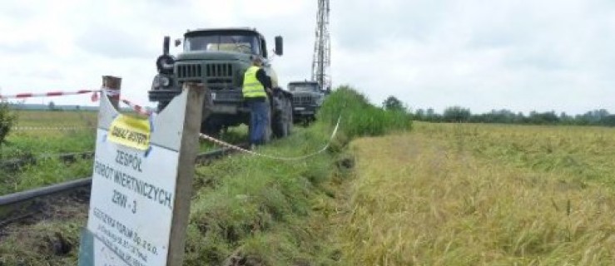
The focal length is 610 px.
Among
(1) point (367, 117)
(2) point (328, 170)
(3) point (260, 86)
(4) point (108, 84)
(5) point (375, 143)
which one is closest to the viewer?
(4) point (108, 84)

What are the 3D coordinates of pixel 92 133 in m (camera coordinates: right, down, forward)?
(-4.55, 0.01, 12.85)

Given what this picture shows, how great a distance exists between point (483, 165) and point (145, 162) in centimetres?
729

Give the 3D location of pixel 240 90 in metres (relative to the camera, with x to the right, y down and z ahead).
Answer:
(-1.24, -0.80, 11.29)

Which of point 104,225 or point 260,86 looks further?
point 260,86

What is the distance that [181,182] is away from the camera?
7.95ft

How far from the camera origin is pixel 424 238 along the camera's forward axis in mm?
4441

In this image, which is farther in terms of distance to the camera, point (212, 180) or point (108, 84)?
point (212, 180)

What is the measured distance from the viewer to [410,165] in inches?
317

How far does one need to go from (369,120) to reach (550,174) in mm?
9896

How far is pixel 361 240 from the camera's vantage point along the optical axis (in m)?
4.89

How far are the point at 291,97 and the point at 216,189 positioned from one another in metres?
9.61

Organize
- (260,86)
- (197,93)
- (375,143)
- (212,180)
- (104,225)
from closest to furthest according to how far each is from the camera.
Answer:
(197,93)
(104,225)
(212,180)
(260,86)
(375,143)

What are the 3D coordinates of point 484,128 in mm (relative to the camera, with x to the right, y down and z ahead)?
(10040, -259, 34312)

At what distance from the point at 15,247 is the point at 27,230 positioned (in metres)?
0.46

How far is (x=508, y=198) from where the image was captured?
5352 mm

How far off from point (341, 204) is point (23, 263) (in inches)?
152

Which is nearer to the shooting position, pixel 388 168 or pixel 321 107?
pixel 388 168

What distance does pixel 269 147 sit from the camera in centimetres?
1109

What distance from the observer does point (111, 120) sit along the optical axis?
3.19m

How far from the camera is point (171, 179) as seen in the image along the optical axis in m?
2.44

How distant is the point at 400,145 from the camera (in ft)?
43.3

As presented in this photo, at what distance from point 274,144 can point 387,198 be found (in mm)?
6364
